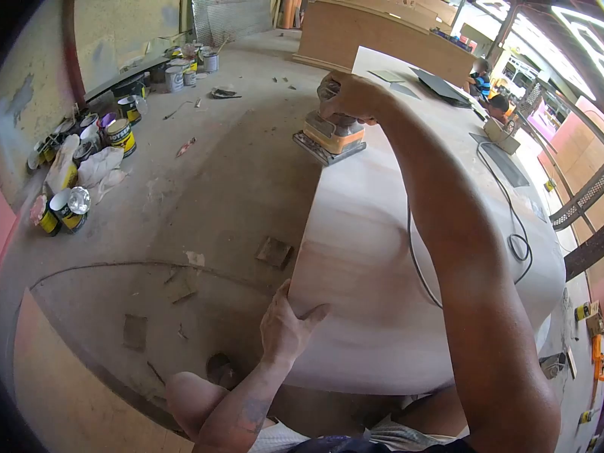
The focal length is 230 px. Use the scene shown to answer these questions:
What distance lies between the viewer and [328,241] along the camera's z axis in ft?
1.183

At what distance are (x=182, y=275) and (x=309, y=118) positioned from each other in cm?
74.1

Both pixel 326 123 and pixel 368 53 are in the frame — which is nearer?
pixel 326 123

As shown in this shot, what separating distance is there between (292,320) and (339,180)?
0.827 feet

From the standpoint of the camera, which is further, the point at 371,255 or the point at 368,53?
the point at 368,53

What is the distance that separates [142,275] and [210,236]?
1.127ft

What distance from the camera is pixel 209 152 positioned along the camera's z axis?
1.214m

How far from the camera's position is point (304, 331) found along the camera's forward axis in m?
0.373

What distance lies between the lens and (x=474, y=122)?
0.745m

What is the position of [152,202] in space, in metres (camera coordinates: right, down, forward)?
(-0.732, -0.112, 0.954)

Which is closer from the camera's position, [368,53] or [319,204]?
[319,204]

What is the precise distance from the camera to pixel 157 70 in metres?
1.560

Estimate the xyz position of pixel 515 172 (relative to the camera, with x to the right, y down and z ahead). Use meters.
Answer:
(0.821, -0.208, 0.593)

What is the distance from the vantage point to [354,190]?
37.2 cm

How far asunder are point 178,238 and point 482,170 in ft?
3.726

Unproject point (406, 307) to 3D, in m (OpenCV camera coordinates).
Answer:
(0.188, 0.150, 0.374)

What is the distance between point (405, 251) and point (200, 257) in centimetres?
77.0

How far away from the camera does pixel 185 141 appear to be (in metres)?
1.227

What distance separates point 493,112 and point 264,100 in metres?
1.979

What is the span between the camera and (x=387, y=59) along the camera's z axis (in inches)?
37.27

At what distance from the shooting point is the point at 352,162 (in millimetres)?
409
